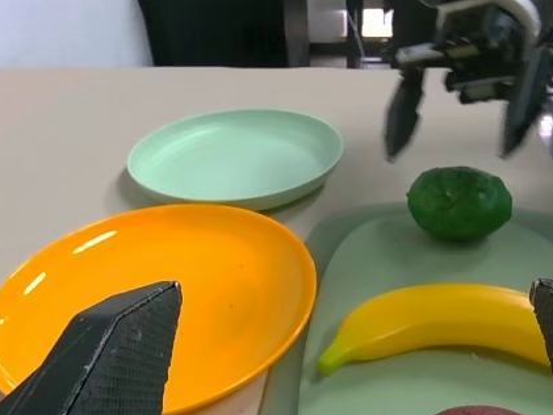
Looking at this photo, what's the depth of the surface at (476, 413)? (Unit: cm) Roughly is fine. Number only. 18
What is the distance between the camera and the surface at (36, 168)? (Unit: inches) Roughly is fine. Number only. 21
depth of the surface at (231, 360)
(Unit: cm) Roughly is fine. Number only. 27
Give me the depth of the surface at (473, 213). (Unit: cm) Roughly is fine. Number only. 34
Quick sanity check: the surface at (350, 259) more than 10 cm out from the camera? Yes.
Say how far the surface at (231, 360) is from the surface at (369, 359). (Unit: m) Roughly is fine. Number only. 0.07
